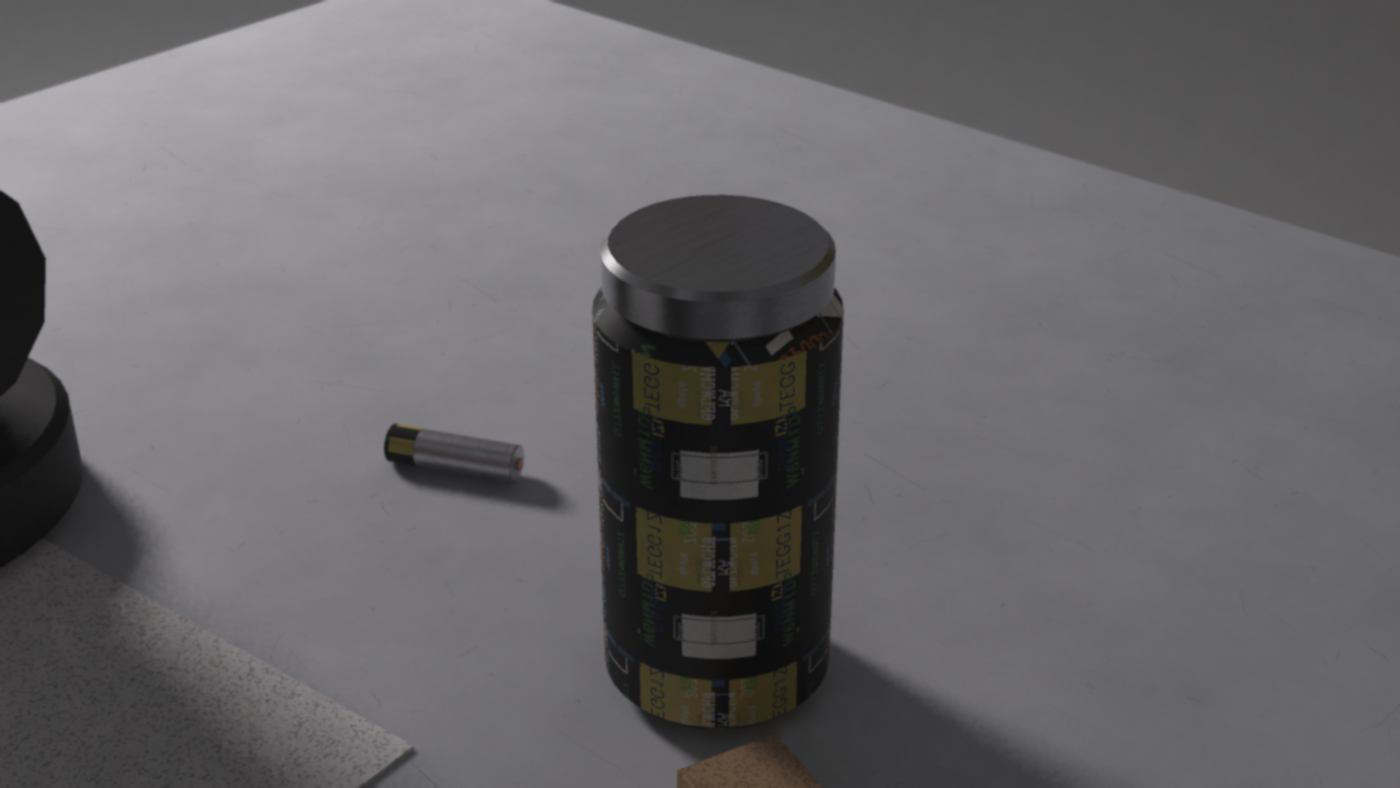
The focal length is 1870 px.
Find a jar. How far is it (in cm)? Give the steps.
Location: (717, 456)
Opposite edges: (718, 195), (718, 728)
Apparent size = 728 − 195 = 533 px
Actual size ≈ 15.7 cm
Depth = focal length × actual size / apparent size = 1870 × 15.7 / 533 = 55.1 cm
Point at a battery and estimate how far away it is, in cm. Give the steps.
Location: (454, 453)
Opposite edges: (384, 441), (523, 464)
Apparent size = √((523 − 384)² + (464 − 441)²) = 141 px
Actual size ≈ 5.3 cm
Depth = focal length × actual size / apparent size = 1870 × 5.3 / 141 = 70.3 cm
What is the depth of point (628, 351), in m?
0.498
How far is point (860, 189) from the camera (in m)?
0.897
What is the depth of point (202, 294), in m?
0.805
